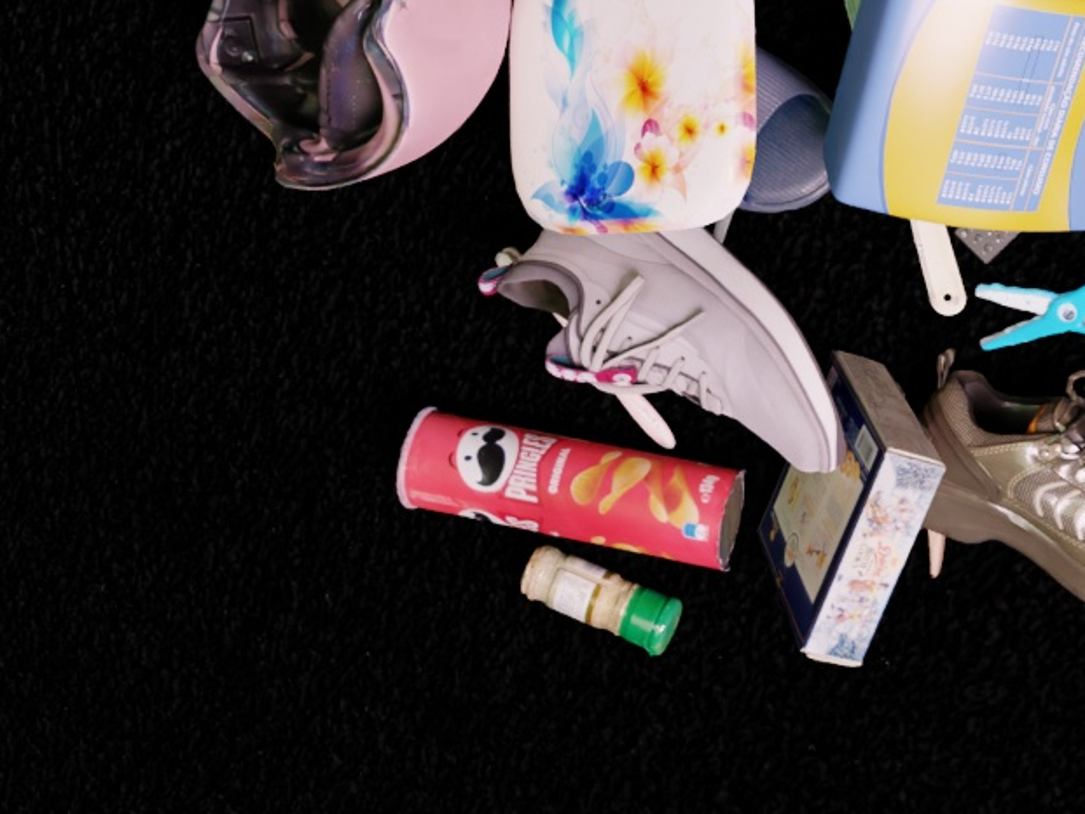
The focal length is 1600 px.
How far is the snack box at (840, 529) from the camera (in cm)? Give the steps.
Edges: (907, 400), (800, 651)
Actual size parallel to the image plane ≈ 17.2 cm
Apparent size = √((907 - 800)² + (651 - 400)²) = 273 px
Depth = focal length × actual size / apparent size = 1600 × 17.2 / 273 = 100.8 cm
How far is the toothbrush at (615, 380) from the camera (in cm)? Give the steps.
Edges: (502, 249), (671, 448)
Actual size parallel to the image plane ≈ 18.2 cm
Apparent size = √((671 - 502)² + (448 - 249)²) = 261 px
Depth = focal length × actual size / apparent size = 1600 × 18.2 / 261 = 111.6 cm
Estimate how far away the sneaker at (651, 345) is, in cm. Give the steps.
Edges: (504, 250), (834, 469)
Actual size parallel to the image plane ≈ 24.8 cm
Apparent size = √((834 - 504)² + (469 - 250)²) = 396 px
Depth = focal length × actual size / apparent size = 1600 × 24.8 / 396 = 100.2 cm
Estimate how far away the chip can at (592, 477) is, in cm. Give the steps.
Edges: (400, 453), (739, 521)
Actual size parallel to the image plane ≈ 23.7 cm
Apparent size = √((739 - 400)² + (521 - 453)²) = 346 px
Depth = focal length × actual size / apparent size = 1600 × 23.7 / 346 = 109.6 cm
